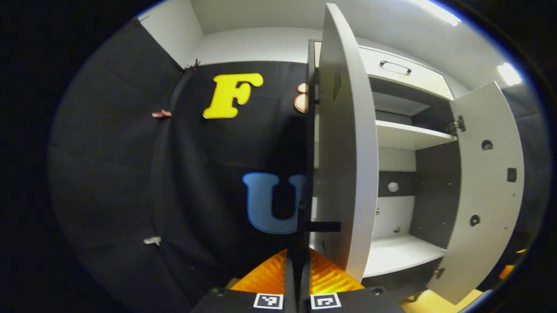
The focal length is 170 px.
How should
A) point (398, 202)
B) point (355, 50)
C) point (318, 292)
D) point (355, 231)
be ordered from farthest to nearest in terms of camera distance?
point (398, 202), point (355, 50), point (355, 231), point (318, 292)

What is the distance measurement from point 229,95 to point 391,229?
3.445ft

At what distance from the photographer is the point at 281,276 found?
0.080 meters

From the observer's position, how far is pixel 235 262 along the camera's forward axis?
66.1 centimetres

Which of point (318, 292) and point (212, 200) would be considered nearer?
point (318, 292)

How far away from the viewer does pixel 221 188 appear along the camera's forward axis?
70.9cm

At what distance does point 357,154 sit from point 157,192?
84.6cm

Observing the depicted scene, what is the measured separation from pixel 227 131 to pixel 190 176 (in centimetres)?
28.9

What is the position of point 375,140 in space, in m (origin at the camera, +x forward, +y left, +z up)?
(0.099, -0.065, 0.013)

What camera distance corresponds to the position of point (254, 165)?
0.720m

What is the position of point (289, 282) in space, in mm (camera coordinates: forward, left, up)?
(70, -4, -81)

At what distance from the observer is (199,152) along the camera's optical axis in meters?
0.720

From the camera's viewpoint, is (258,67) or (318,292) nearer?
(318,292)

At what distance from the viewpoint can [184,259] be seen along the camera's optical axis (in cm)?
63.2

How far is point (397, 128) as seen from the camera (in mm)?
327

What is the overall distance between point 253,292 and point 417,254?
623 millimetres

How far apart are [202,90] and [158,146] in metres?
0.393

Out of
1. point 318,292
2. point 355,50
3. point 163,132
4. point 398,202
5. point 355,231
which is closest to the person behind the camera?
point 318,292

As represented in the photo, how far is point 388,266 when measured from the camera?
0.309 m

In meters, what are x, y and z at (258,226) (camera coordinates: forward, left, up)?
(0.684, 0.095, -0.349)

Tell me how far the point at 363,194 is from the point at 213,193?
717mm

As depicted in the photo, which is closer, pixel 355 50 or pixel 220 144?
pixel 355 50

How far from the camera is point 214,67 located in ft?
2.713
